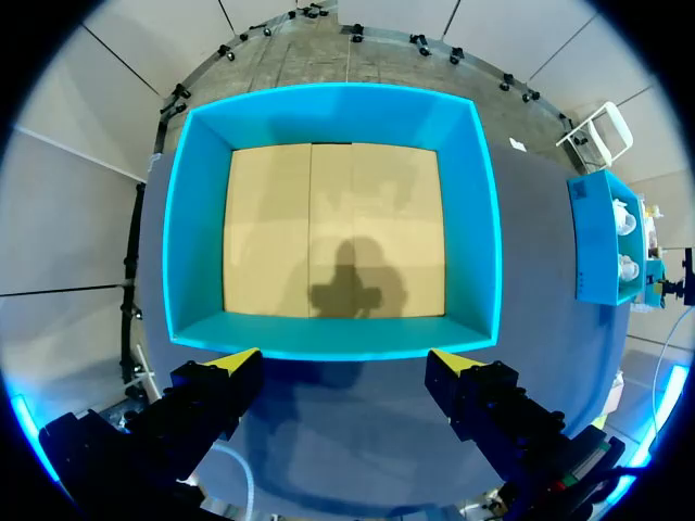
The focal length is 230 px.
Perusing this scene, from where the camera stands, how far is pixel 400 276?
1.114ft

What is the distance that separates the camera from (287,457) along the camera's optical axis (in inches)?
13.45

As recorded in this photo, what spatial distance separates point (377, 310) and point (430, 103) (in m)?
0.301

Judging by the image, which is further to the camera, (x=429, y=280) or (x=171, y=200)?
(x=429, y=280)

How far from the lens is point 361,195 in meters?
0.338

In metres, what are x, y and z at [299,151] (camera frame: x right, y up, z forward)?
(-0.076, 0.187, 0.337)

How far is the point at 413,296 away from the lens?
0.340 meters

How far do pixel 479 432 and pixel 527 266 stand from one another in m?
0.435

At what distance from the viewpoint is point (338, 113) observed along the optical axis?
0.259 metres

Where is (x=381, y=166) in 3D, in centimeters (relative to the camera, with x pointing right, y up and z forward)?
(5.7, 15.7, 33.8)

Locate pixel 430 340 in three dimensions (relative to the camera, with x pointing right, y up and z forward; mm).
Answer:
(92, -81, 228)

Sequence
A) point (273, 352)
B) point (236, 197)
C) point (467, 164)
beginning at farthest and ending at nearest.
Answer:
point (236, 197)
point (467, 164)
point (273, 352)

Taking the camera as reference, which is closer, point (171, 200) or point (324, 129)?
point (171, 200)

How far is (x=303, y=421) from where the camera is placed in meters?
0.342

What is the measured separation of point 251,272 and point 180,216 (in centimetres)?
14.5

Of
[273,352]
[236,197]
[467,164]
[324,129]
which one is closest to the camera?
[273,352]

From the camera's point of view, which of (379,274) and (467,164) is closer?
(467,164)

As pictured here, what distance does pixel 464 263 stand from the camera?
0.280 m

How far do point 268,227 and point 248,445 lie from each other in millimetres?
448

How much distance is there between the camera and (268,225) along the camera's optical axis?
338mm

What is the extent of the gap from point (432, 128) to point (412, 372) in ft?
1.263

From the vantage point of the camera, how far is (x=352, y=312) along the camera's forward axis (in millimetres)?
339

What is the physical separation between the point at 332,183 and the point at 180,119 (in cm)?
162.8
